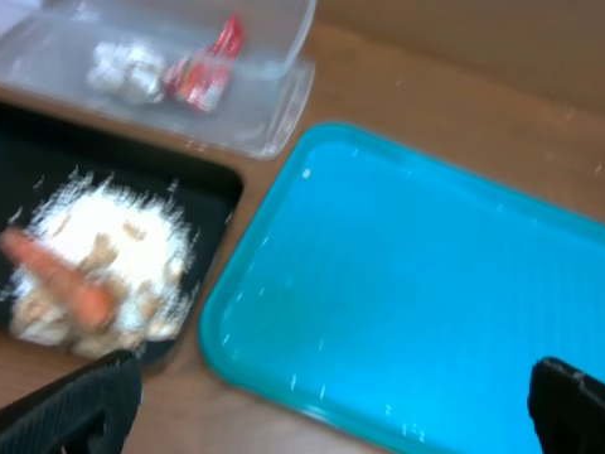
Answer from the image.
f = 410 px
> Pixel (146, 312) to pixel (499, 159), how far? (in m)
My estimate is 0.435 meters.
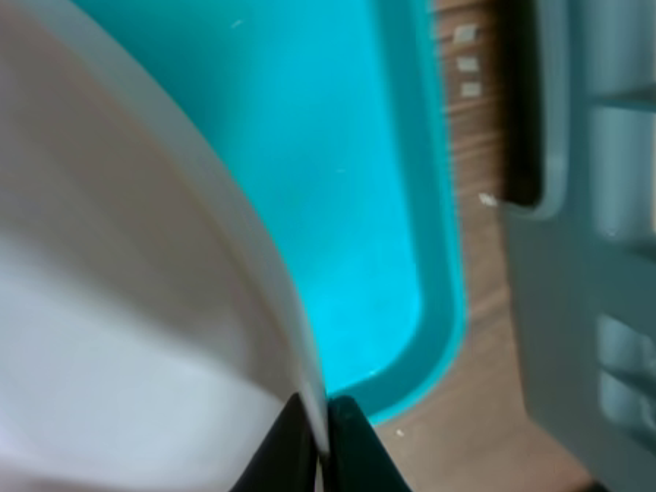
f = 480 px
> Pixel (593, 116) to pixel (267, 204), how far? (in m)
My estimate is 0.115 meters.
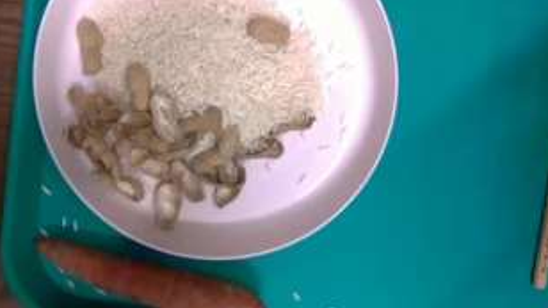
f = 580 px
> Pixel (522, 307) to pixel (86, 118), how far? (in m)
My estimate is 0.284 meters.
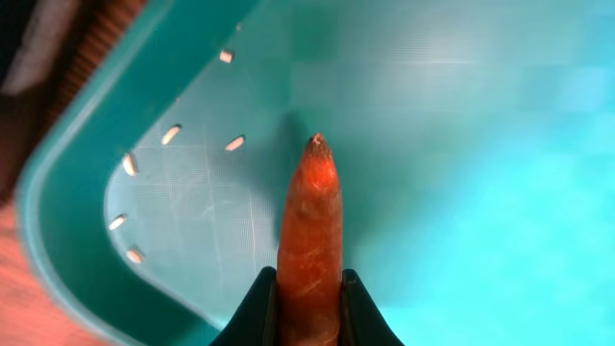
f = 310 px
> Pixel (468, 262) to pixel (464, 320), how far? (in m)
My estimate is 0.029 meters.
